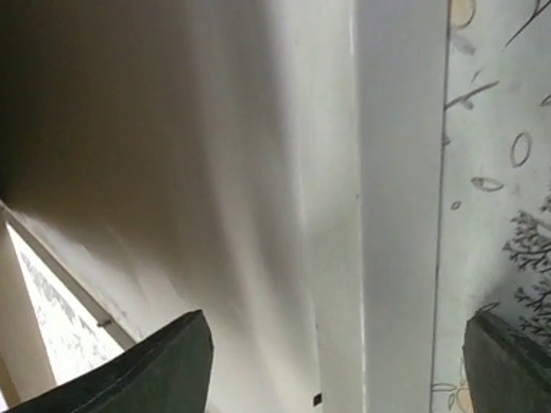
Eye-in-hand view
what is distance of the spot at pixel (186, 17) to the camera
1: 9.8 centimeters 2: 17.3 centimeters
2
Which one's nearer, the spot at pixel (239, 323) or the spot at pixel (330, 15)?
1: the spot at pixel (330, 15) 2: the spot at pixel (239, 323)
1
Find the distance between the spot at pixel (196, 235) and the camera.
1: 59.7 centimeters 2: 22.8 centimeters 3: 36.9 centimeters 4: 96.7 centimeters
2
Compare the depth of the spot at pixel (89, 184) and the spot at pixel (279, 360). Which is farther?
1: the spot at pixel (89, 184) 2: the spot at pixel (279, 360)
1
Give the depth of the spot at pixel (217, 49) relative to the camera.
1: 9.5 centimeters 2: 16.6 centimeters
2
